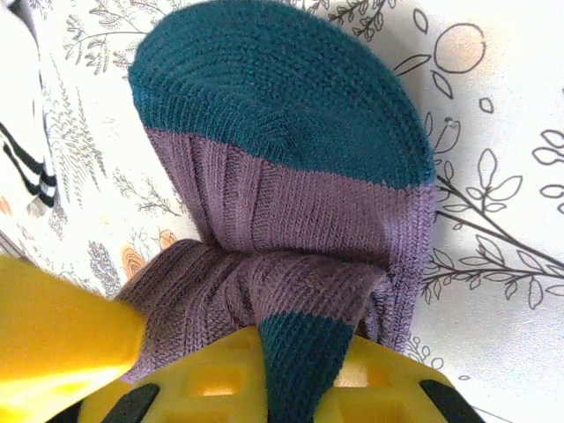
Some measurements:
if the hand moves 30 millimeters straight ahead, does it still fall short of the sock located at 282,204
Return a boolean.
false
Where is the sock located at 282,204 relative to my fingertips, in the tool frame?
left by 2 millimeters, up by 34 millimeters and forward by 16 millimeters
